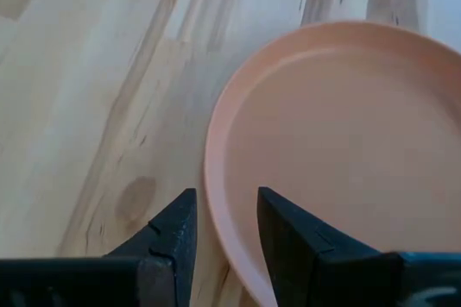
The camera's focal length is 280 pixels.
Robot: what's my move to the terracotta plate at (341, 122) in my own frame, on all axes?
right by 3.0 inches, up by 0.5 inches and forward by 2.9 inches
